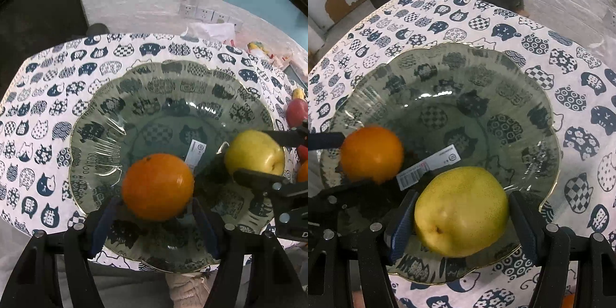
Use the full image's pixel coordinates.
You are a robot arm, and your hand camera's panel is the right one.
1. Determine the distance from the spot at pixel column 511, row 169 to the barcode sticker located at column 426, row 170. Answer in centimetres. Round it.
9 centimetres
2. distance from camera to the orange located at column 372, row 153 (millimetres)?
137 millimetres
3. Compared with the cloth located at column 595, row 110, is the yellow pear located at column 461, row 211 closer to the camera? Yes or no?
yes
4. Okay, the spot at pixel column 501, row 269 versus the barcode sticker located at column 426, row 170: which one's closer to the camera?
the spot at pixel column 501, row 269
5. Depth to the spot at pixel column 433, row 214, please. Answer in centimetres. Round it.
9 centimetres
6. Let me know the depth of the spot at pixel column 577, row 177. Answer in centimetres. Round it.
13 centimetres
